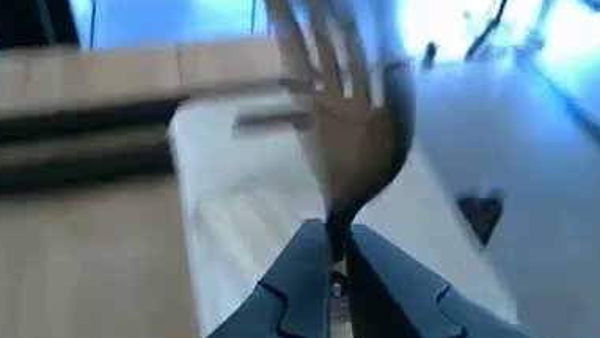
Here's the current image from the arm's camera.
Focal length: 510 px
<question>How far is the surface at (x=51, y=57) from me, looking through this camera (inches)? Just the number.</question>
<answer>17.7</answer>
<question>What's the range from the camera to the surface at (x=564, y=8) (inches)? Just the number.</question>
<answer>98.8</answer>
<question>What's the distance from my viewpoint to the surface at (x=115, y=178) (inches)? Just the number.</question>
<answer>14.4</answer>
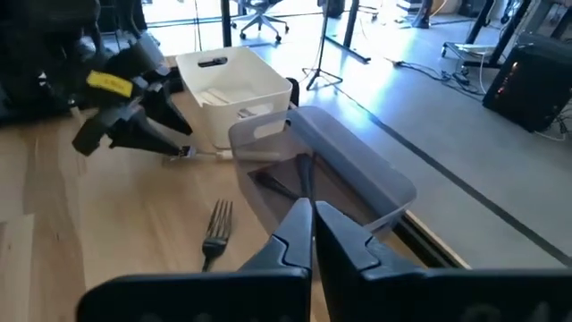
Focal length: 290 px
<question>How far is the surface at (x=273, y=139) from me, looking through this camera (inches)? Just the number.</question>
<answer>15.7</answer>
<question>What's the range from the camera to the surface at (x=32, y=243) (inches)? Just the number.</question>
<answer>11.8</answer>
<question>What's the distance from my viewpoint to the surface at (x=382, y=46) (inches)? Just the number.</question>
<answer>132.3</answer>
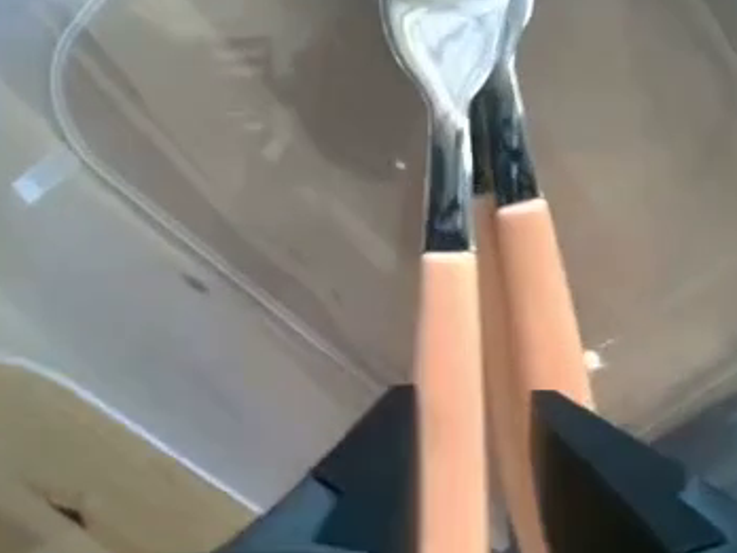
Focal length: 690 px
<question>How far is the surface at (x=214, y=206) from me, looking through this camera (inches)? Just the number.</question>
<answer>6.6</answer>
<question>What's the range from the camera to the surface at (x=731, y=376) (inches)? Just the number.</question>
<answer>7.4</answer>
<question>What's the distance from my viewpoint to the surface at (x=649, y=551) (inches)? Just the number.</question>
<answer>2.4</answer>
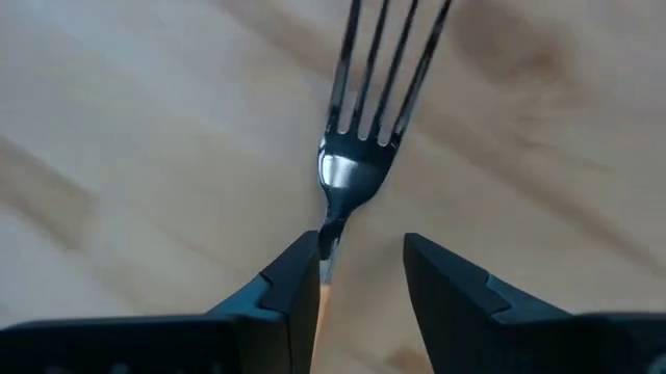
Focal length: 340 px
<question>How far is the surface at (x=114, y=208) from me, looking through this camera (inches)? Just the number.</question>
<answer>4.6</answer>
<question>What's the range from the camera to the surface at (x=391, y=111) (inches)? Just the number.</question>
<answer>3.7</answer>
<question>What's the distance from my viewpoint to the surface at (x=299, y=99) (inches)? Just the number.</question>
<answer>3.8</answer>
